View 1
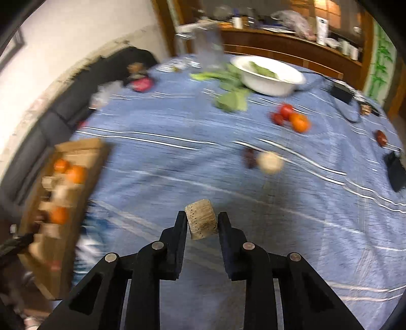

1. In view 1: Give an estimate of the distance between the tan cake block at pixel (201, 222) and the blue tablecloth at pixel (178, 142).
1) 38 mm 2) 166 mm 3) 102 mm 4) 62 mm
2)
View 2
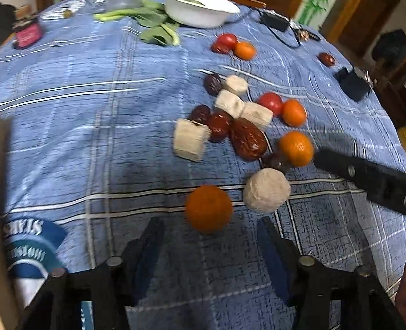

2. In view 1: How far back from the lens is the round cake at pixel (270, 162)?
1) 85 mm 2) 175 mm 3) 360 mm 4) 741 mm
2)
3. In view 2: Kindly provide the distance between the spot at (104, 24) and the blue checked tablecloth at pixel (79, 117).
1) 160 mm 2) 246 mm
2)
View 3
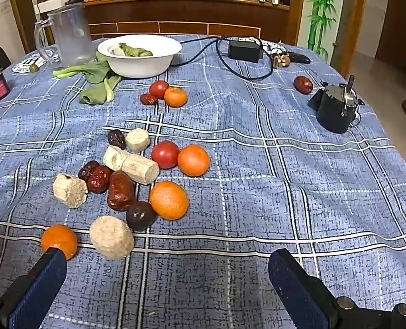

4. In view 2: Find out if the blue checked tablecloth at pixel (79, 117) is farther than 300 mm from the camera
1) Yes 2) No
2)
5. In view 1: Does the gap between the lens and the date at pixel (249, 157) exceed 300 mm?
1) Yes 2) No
2)
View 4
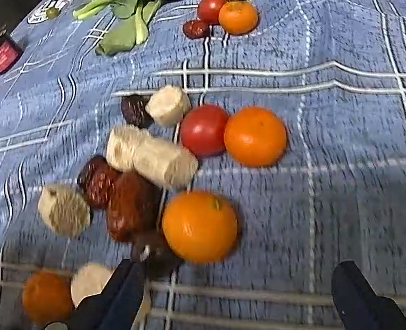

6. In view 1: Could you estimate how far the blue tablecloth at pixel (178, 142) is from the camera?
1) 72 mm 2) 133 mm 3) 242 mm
3)
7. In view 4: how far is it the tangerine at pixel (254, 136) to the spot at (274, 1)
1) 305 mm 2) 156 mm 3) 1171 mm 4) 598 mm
2)
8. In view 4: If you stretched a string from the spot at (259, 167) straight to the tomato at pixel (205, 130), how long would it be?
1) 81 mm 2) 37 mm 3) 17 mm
2)
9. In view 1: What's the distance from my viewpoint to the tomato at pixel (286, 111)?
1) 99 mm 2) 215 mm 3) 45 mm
2)
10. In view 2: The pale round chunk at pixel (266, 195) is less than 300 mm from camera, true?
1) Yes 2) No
1)
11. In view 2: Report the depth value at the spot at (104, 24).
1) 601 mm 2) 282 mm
2)
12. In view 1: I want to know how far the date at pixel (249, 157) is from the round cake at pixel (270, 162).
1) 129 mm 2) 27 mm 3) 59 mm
2)
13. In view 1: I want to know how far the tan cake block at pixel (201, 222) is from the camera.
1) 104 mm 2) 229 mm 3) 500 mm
1)
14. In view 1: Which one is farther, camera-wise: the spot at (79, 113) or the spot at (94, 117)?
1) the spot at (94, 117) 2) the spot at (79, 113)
2)
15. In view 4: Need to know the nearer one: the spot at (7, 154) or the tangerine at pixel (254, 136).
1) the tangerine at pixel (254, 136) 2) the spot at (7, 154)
1)
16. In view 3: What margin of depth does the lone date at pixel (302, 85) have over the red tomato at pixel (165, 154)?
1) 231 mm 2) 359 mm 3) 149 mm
3)
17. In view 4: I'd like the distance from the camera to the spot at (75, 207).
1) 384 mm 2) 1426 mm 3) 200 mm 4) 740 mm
3)
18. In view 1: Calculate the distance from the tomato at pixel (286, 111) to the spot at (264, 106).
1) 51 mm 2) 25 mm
1)
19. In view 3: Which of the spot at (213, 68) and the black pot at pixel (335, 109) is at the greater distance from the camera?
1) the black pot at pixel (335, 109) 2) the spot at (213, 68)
2)
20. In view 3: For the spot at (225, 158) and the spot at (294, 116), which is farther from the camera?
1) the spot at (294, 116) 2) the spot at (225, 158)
1)
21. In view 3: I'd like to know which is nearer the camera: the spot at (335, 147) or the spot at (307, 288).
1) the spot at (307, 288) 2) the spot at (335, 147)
1)
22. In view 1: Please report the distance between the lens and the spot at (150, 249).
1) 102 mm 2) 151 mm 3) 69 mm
3)
